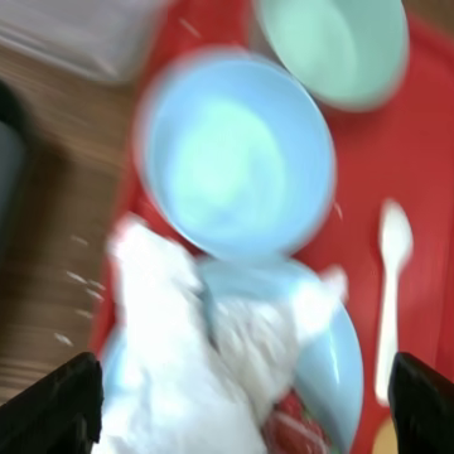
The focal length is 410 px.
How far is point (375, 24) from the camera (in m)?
0.308
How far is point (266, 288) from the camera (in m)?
0.262
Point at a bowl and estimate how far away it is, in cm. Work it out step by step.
Pixel: (236, 140)
Endpoints: (163, 212), (312, 100)
Size in the image = √((312 − 163)² + (212 − 100)²) = 186 px
Real size ≈ 11.7 cm
Distance from the camera = focal length × real size ÷ size in the image = 410 × 11.7 ÷ 186 = 25.8 cm
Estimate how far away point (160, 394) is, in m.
0.211
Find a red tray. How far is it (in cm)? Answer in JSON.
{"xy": [406, 144], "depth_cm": 34.9}
